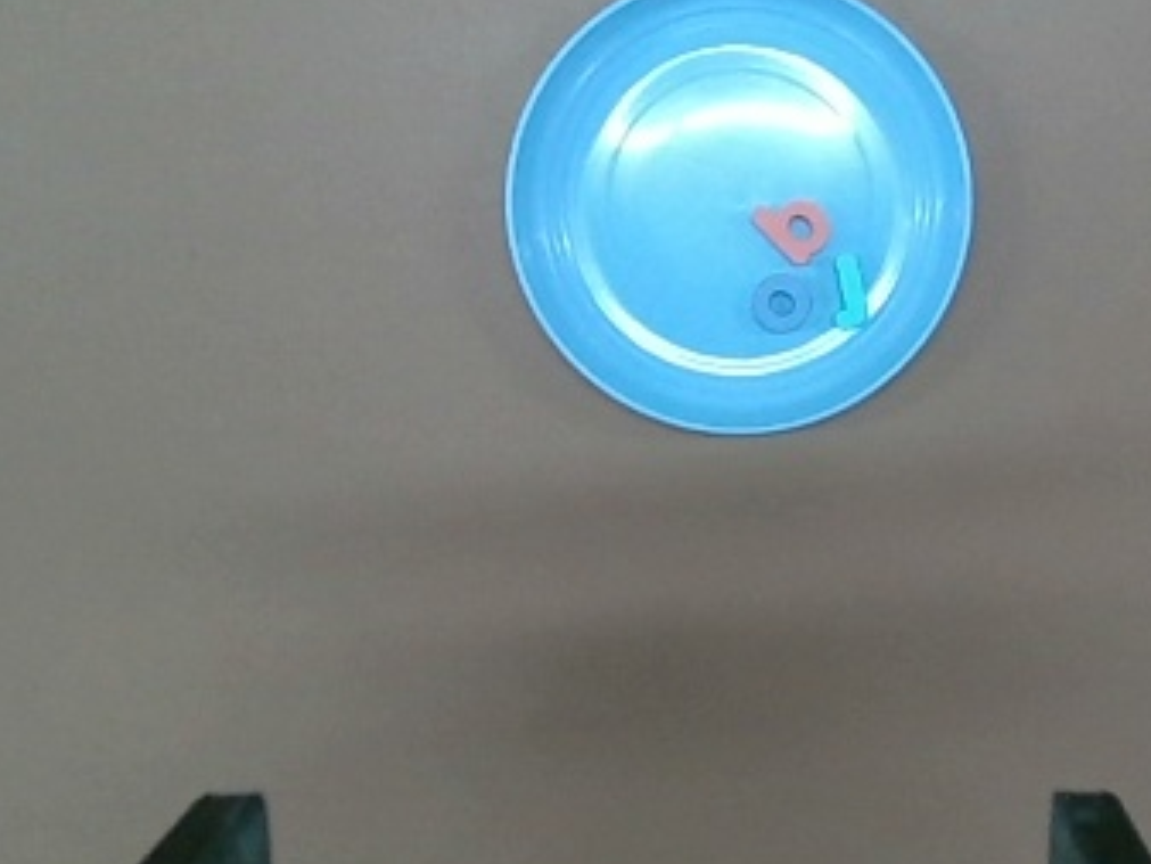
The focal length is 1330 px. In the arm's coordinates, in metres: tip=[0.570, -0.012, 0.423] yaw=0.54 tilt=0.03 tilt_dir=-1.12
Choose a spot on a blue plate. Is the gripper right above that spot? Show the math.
Blue plate: at (742, 172)
Where the gripper would land: (728, 351)
Gap right in the image ≈ 0.008 m
Gap up in the image ≈ 0.078 m
Image right, in the arm's axes = (cos(yaw), sin(yaw)) = (cos(0.54), sin(0.54)) = (0.858, 0.514)
Image up, in the arm's axes = (-sin(yaw), cos(yaw)) = (-0.514, 0.858)
Move = gap right * image right + gap up * image up = 0.008 * (0.858, 0.514) + 0.078 * (-0.514, 0.858) = (-0.033, 0.071) m
Goal = tip + move = (0.570, -0.012) + (-0.033, 0.071) = (0.537, 0.059) m
Length of the move = sqrt((-0.033)^2 + 0.071^2) = 0.078 m
Lined up (within 0.02 m)? 0.078 >= 0.02, so no
